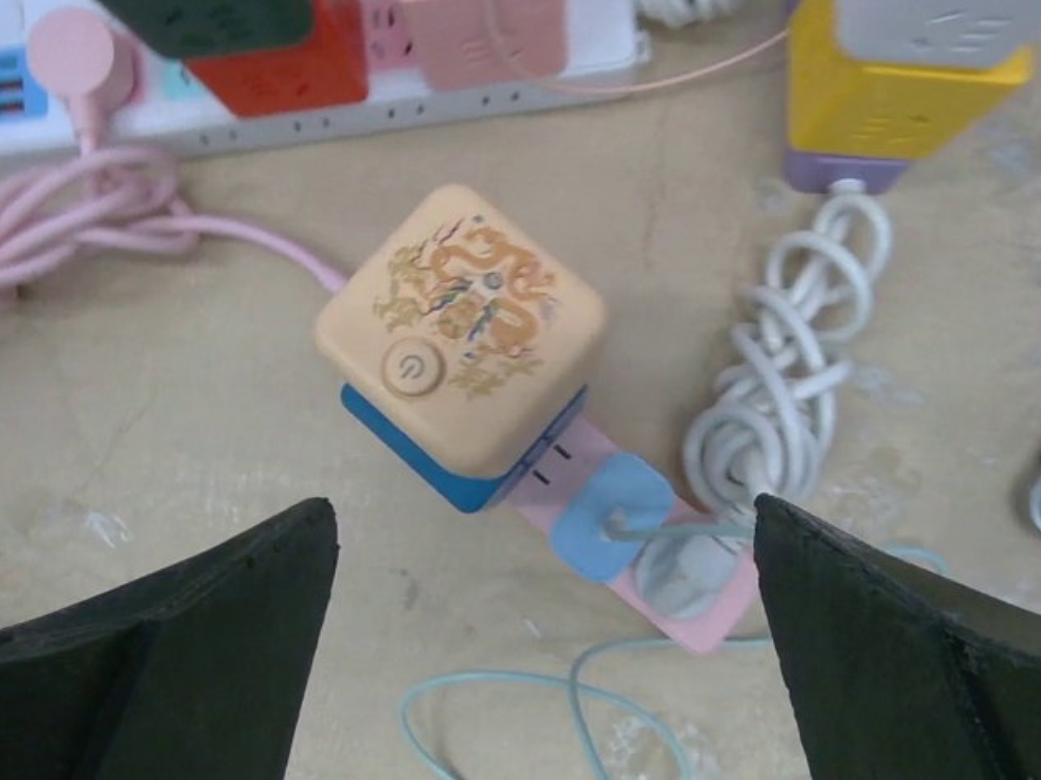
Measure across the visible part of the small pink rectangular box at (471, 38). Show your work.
Actual size ≈ 5.9 cm
Endpoints: (412, 38), (565, 38)
Apparent size = 565 − 412 = 153 px
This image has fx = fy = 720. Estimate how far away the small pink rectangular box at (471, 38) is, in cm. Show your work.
Depth = focal length × actual size / apparent size = 720 × 5.9 / 153 = 27.8 cm
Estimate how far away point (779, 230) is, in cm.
31.9
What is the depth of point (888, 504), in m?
0.30
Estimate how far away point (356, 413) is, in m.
0.23
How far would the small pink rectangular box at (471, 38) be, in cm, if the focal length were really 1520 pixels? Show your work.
Depth = focal length × actual size / apparent size = 1520 × 5.9 / 153 = 58.6 cm
